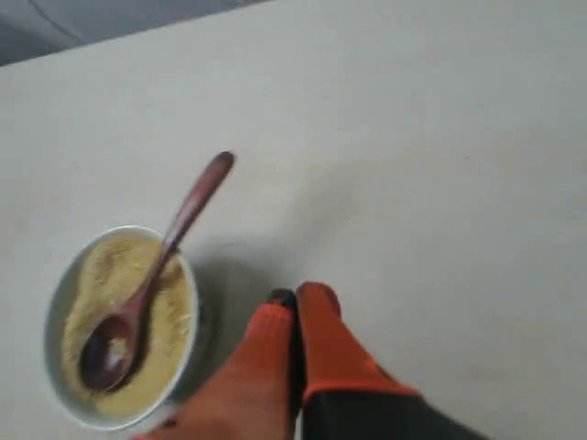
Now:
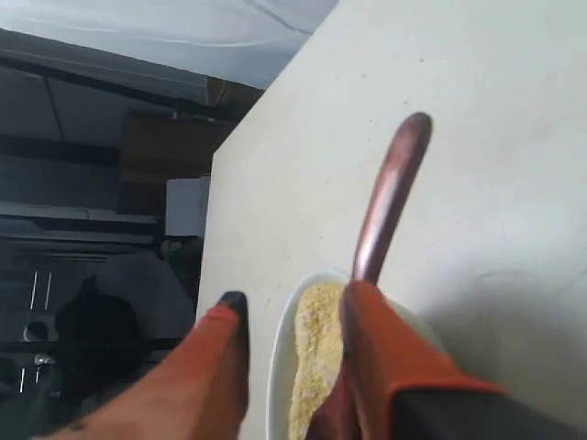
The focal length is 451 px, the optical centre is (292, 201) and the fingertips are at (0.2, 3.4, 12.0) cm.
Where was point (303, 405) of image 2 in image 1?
[83, 320]
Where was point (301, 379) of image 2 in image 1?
[83, 303]
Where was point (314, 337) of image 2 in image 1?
[104, 273]
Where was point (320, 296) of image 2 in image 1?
[119, 244]
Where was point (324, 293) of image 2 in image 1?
[123, 242]
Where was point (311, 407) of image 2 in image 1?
[92, 321]
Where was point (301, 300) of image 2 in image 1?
[98, 246]
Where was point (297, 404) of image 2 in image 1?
[76, 321]
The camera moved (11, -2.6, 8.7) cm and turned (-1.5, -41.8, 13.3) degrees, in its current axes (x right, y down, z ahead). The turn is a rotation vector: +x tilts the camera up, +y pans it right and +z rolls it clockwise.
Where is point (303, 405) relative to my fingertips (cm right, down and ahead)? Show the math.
Match in image 1: (83, 320)
Lens distortion: small
With the camera's turn undone = (83, 320) rotated by (1.5, 41.8, -13.3) degrees = (457, 308)
Shift in x = 457 - 303 = 154 px
Pixels from centre = 457 - 292 = 165 px
Depth = (focal length * move right - pixels from centre * move ahead) / shift = (451 * 11 - 165 * 8.7) / 154 = (4961 - 1435.5) / 154 = 3525.5 / 154 = 22.9 cm
Right of the camera = (x - centre x) * depth / focal length = (303 - 292) * 22.9 / 451 = 0.6 cm
Down from the camera = (y - centre y) * depth / focal length = (405 - 201) * 22.9 / 451 = 10.4 cm
Offset = (right, down, depth) - fingertips = (0.6, 10.4, 22.9) - (0.2, 3.4, 12.0) = (0.4, 7.0, 10.9) cm
Would closing now pinch that exact spot? no
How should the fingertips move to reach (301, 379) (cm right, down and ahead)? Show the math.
Match in image 1: (83, 303)
Lens distortion: small
With the camera's turn undone = (83, 303) rotated by (1.5, 41.8, -13.3) degrees = (454, 292)
Shift in x = 454 - 301 = 153 px
Pixels from centre = 454 - 292 = 162 px
Depth = (focal length * move right - pixels from centre * move ahead) / shift = (451 * 11 - 162 * 8.7) / 153 = (4961 - 1409.4) / 153 = 3551.6 / 153 = 23.2 cm
Right of the camera = (x - centre x) * depth / focal length = (301 - 292) * 23.2 / 451 = 0.5 cm
Down from the camera = (y - centre y) * depth / focal length = (379 - 201) * 23.2 / 451 = 9.2 cm
Offset = (right, down, depth) - fingertips = (0.5, 9.2, 23.2) - (0.2, 3.4, 12.0) = (0.3, 5.8, 11.2) cm
Would closing now pinch that exact spot? no
